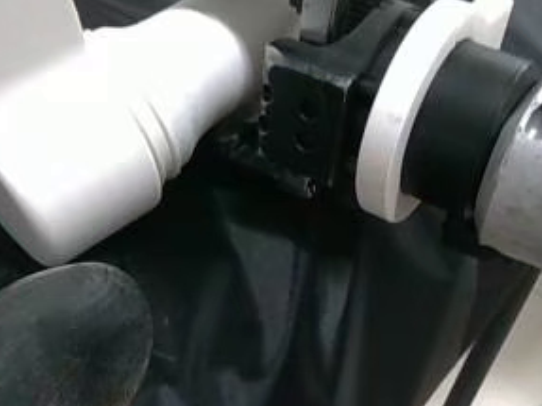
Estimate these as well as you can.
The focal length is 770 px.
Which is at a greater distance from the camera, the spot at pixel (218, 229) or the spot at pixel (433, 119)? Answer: Comparing how far the spot at pixel (218, 229) and the spot at pixel (433, 119) are from the camera, the farther is the spot at pixel (218, 229).
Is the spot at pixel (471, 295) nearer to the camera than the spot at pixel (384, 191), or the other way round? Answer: In this photo, of the spot at pixel (384, 191) and the spot at pixel (471, 295), the one closer to the camera is the spot at pixel (384, 191).
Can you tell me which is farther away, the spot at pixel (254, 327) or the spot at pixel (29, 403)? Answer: Depth comparison of the spot at pixel (254, 327) and the spot at pixel (29, 403): the farther is the spot at pixel (254, 327).
